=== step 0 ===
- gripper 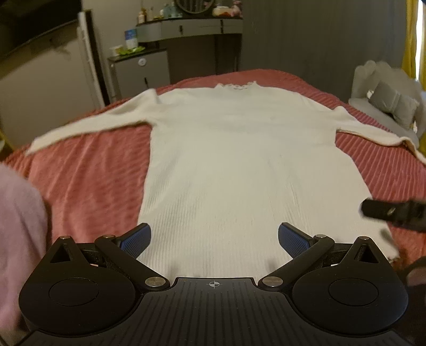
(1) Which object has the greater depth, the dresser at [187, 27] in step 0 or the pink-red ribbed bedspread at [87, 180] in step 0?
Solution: the dresser
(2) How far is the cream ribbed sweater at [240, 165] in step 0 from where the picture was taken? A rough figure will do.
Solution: ~318 mm
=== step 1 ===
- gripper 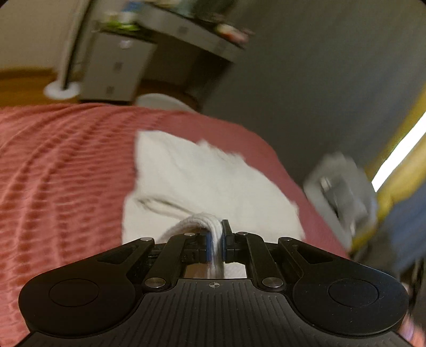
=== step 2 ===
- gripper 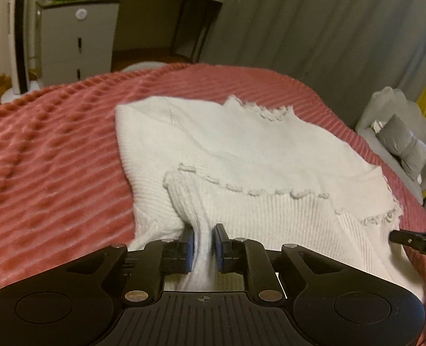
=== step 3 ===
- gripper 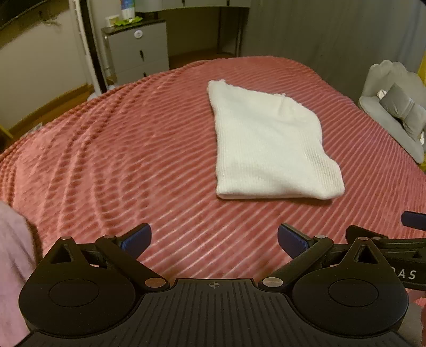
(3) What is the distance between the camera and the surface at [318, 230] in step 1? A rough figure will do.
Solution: ~561 mm
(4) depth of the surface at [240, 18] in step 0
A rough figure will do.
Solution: ~1375 mm
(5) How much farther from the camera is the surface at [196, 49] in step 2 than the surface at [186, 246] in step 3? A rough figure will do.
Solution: 1331 mm
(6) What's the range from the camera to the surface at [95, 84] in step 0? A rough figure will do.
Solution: ~1215 mm
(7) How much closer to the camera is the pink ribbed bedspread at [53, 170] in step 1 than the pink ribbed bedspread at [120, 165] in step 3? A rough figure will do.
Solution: 74 mm
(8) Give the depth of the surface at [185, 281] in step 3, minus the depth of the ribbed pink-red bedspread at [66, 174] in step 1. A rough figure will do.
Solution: -173 mm
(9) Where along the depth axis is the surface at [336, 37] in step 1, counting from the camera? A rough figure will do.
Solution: ~924 mm
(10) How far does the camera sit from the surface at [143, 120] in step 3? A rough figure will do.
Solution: ~369 mm
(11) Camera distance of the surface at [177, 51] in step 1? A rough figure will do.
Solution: ~1504 mm
